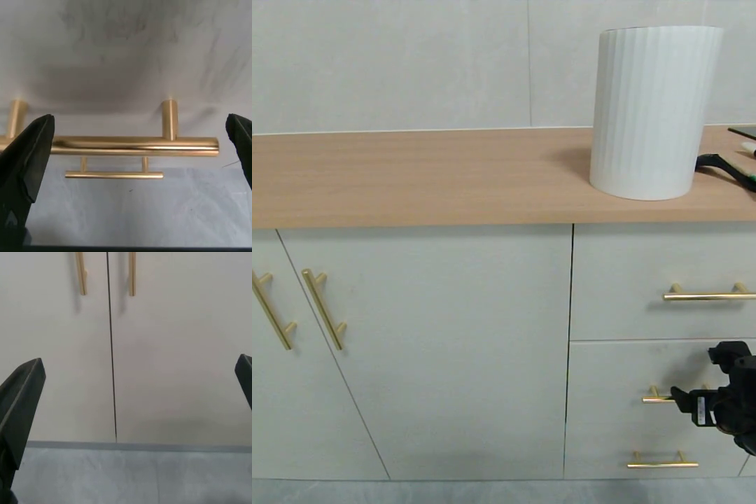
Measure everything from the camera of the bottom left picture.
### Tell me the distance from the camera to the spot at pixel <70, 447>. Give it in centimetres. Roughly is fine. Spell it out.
Seventy-eight centimetres.

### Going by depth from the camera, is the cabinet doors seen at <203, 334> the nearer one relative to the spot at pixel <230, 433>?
Yes.

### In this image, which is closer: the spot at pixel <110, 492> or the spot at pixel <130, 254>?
The spot at pixel <130, 254>.

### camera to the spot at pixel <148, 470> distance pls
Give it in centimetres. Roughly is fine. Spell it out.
Seventy-four centimetres.

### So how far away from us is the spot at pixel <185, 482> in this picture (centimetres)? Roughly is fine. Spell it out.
Seventy-two centimetres.

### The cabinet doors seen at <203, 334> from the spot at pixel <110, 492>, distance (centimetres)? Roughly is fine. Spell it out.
Forty-eight centimetres.

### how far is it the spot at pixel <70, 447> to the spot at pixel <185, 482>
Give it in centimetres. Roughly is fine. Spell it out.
Thirty-five centimetres.

